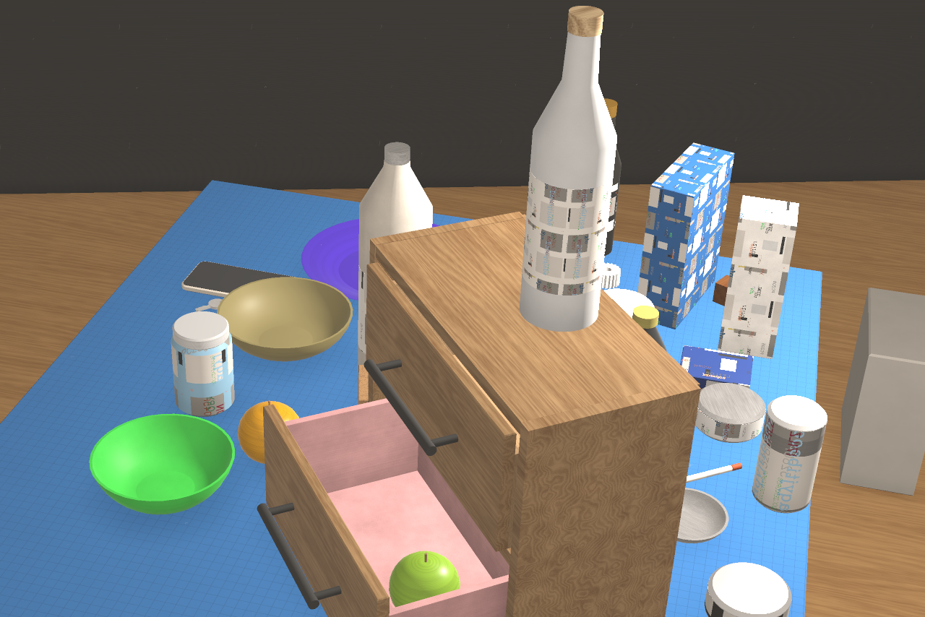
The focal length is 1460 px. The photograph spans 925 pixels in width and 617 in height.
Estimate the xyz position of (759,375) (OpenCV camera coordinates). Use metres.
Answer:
(0.384, 0.086, 1.890)

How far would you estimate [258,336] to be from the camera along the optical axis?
6.264 feet

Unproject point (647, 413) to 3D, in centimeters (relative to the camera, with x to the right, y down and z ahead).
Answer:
(16.3, 9.3, 129.2)

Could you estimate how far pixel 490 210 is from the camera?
4.185 metres

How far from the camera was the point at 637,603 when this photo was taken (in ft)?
4.663

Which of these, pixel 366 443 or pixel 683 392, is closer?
pixel 683 392

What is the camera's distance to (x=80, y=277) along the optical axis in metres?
3.770

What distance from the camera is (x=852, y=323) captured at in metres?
3.745

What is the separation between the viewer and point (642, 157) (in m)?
4.323

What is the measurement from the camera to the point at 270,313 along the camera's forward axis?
76.58 inches

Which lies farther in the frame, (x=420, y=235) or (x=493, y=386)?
(x=420, y=235)

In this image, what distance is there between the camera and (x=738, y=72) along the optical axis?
4215mm

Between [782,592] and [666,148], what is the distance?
294.1 centimetres

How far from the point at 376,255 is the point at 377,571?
1.076 ft

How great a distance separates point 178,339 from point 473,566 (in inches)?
17.80

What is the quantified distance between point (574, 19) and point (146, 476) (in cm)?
75.0

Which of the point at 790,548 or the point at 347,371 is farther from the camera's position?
the point at 347,371
